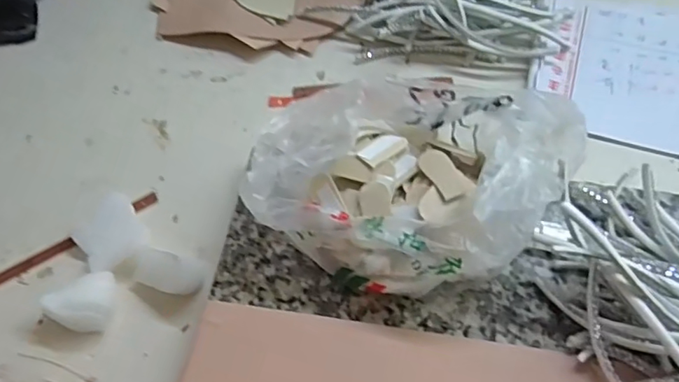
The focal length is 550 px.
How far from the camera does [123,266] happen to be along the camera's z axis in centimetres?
36.5

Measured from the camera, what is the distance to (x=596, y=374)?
307 mm

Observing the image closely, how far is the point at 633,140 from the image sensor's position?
0.430 metres

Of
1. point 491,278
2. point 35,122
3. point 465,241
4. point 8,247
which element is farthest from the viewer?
point 35,122

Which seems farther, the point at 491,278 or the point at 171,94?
the point at 171,94

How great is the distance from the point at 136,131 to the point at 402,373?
0.908 feet

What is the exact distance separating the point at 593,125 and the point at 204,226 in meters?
0.310

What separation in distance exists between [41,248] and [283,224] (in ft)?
0.623

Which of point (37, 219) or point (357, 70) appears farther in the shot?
point (357, 70)

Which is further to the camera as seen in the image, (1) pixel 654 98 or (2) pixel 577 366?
(1) pixel 654 98

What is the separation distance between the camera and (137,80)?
0.466m

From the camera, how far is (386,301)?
0.337 metres

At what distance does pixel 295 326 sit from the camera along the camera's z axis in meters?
0.324

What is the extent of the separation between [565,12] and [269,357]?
385 mm

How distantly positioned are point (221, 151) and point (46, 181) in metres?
0.132

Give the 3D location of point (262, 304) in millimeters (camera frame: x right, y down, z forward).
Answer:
(-48, 70, 338)

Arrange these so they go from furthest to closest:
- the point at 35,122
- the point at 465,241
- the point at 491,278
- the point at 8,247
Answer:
the point at 35,122
the point at 8,247
the point at 491,278
the point at 465,241

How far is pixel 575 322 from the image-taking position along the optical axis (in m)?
0.323

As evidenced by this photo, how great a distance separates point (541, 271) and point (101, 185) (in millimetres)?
316

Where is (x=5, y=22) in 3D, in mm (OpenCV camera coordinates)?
(-303, -153, 499)

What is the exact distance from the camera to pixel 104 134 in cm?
43.6

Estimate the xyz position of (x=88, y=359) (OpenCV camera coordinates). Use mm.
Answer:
(-158, 107, 347)

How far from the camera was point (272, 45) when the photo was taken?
473mm
